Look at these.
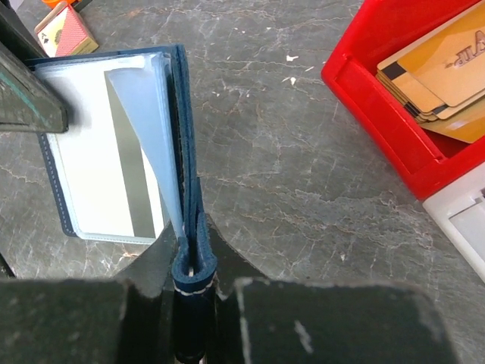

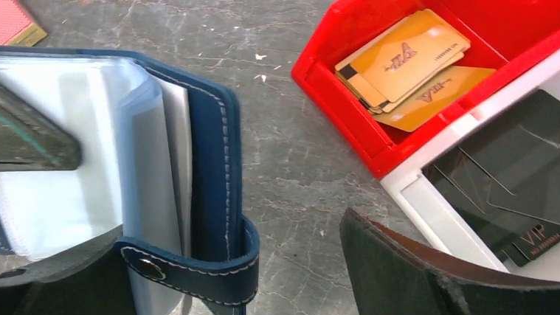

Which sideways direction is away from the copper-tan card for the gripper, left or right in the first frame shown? left
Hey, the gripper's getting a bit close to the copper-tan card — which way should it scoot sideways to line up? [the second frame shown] right
